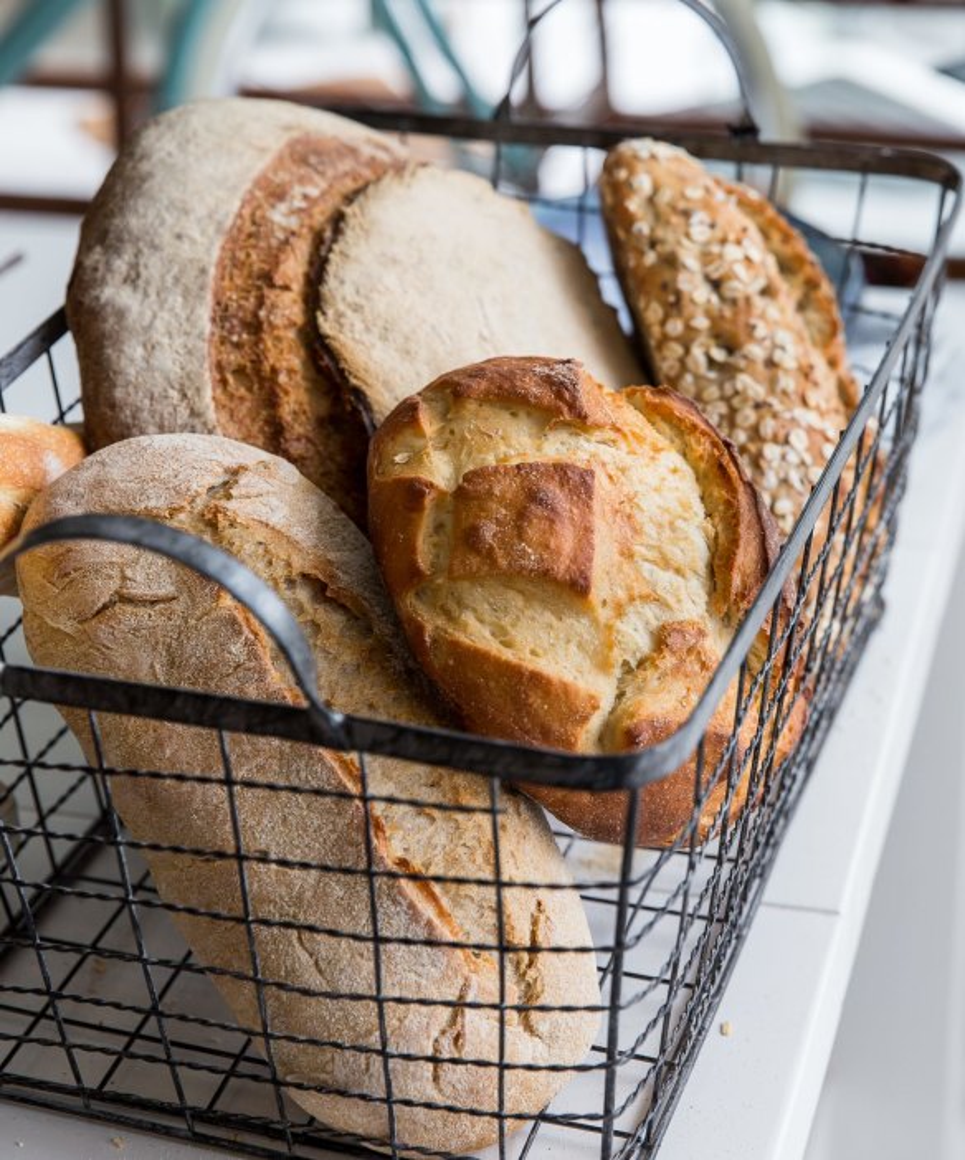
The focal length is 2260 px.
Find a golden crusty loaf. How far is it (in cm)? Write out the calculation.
Location: (570, 567)
Edge pixels: (465, 369), (709, 825)
Size in the image = √((709 - 465)² + (825 - 369)²) = 517 px
Physical size ≈ 20.0 cm
Distance from the camera = focal length · physical size / size in the image = 2260 · 20.0 / 517 = 87.4 cm
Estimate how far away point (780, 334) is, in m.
1.096
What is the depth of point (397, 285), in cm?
104.7
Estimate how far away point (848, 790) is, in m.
1.091
